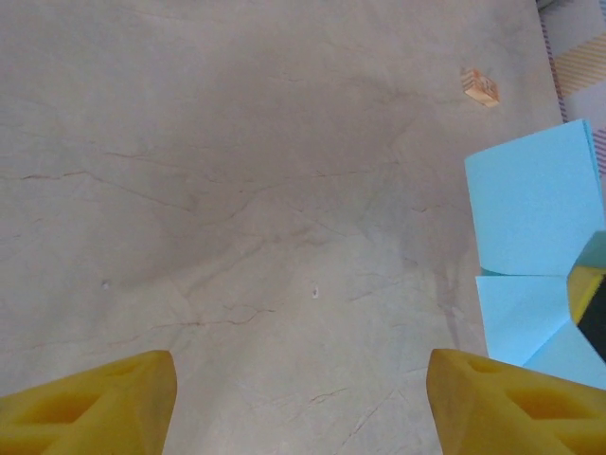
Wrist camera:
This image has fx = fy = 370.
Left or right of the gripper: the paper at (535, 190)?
right
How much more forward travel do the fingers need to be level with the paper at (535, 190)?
7.2 inches
